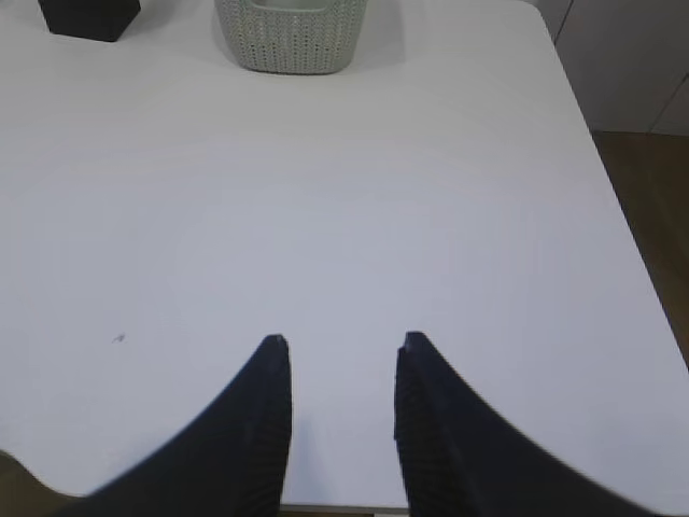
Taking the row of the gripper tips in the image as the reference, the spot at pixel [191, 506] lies below it.
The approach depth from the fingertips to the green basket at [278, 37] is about 17.2 in.
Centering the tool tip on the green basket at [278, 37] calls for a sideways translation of 2.0 in to the left.
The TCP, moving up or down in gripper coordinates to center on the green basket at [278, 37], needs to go 1.5 in up.
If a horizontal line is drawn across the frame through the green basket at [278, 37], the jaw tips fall below it.
